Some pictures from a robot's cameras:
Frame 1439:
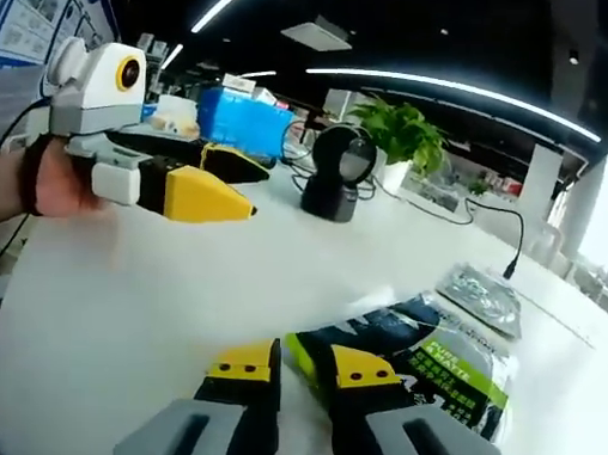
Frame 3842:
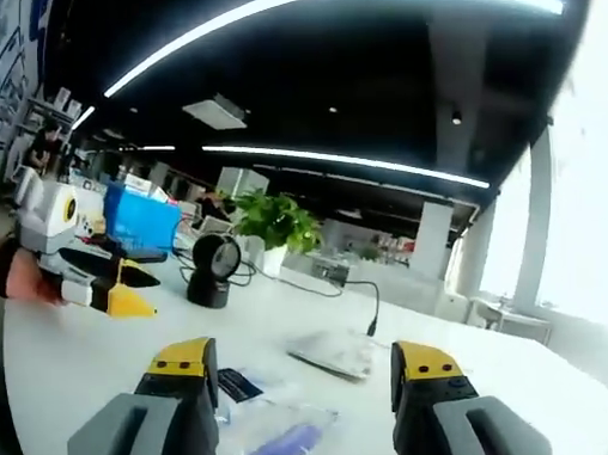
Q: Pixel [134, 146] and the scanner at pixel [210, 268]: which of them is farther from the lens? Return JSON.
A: {"estimate": "pixel [134, 146]"}
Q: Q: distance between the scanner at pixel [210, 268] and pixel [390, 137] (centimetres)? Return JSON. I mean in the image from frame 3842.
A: {"estimate_cm": 354.0}
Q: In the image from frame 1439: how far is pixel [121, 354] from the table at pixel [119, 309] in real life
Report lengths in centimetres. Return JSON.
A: {"estimate_cm": 3.1}
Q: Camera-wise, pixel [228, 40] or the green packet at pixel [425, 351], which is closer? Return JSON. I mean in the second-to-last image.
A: {"estimate": "green packet at pixel [425, 351]"}
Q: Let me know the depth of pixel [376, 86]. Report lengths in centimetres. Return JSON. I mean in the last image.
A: {"estimate_cm": 247.2}
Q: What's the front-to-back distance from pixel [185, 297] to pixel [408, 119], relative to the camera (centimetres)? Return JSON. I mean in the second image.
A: {"estimate_cm": 238.1}
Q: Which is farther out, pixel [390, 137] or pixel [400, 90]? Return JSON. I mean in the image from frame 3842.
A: {"estimate": "pixel [390, 137]"}
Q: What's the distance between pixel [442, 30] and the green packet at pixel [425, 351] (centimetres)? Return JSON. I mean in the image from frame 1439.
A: {"estimate_cm": 347.2}
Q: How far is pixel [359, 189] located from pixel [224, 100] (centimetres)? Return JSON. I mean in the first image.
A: {"estimate_cm": 41.6}
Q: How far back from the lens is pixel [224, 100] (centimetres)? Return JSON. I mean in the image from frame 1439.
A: {"estimate_cm": 50.6}
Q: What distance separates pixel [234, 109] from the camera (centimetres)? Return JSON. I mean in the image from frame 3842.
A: {"estimate_cm": 374.3}
